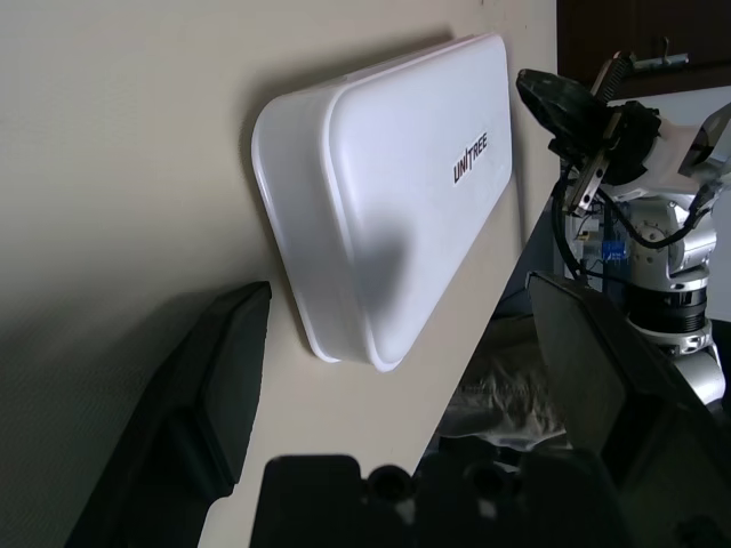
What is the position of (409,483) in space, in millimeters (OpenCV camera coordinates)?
(6, 29, 62)

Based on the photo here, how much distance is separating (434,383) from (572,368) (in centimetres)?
18.0

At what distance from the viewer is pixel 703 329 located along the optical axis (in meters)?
0.422

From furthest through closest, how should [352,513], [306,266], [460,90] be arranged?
[460,90] → [306,266] → [352,513]

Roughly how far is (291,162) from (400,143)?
40mm

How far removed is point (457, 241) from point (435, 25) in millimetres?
128

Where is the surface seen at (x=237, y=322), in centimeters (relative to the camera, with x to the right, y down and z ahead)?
(-2.9, 1.0, 9.9)

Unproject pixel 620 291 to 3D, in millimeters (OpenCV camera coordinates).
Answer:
(252, 15, 447)

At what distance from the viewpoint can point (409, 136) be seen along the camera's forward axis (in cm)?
14.4

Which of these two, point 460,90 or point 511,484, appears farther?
point 460,90

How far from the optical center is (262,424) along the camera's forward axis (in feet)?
0.450

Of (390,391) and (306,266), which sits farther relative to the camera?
(390,391)

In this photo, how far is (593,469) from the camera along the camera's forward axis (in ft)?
0.203

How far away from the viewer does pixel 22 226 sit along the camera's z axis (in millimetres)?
78

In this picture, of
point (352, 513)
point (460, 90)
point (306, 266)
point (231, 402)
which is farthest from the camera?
point (460, 90)

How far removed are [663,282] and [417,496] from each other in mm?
441

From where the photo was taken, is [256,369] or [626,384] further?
[256,369]

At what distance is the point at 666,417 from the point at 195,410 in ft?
0.253

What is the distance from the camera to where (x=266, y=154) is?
11.9 cm

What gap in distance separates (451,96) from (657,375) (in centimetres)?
13.6

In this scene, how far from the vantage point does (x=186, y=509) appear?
79mm

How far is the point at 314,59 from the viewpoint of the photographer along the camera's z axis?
5.81 inches

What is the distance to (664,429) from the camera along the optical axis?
72mm
